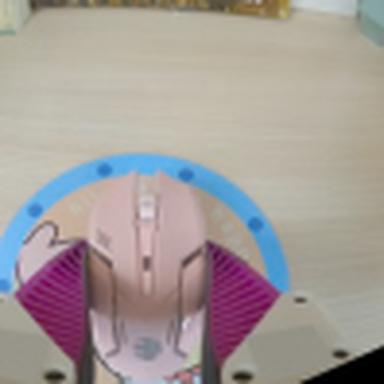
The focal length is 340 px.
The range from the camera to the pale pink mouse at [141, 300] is 0.136 metres.
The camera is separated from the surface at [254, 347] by 0.088 metres.
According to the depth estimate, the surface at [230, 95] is 0.322 metres from the camera.
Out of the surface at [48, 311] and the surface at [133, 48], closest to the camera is the surface at [48, 311].
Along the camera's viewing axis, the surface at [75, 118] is 0.294 metres out.
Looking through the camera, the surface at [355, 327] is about 0.227 metres away.
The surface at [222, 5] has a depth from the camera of 0.367 metres.
